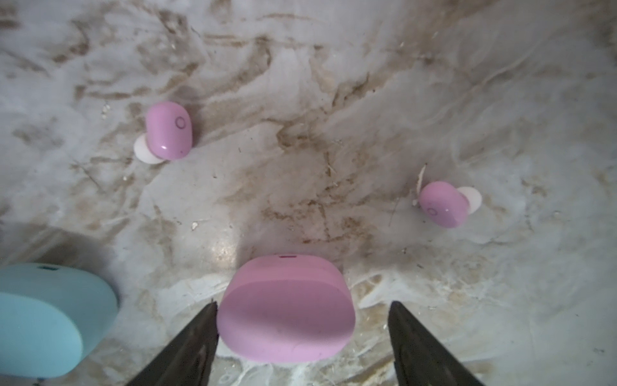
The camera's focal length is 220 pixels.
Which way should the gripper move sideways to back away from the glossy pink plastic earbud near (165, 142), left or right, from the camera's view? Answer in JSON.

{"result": "right"}

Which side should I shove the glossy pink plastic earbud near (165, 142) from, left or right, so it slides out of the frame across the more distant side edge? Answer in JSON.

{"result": "left"}

